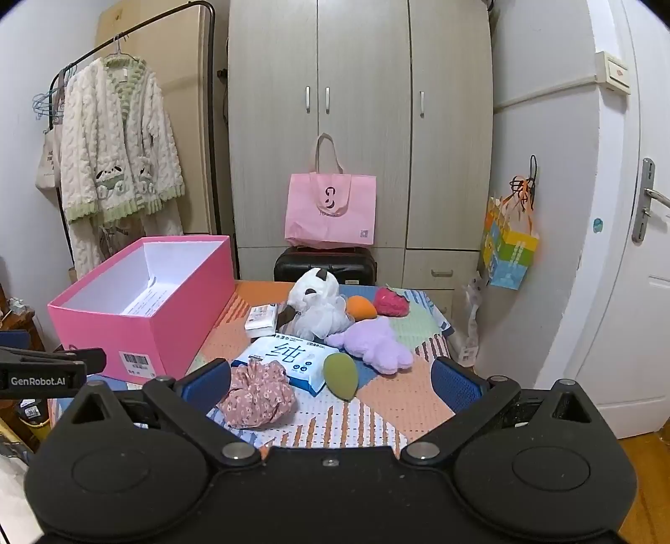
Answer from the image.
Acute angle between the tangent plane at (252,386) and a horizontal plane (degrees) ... 16 degrees
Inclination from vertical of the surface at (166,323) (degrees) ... 1 degree
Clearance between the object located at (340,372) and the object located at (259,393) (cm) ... 4.7 centimetres
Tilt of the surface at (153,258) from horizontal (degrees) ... 90 degrees
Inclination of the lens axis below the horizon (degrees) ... 23 degrees
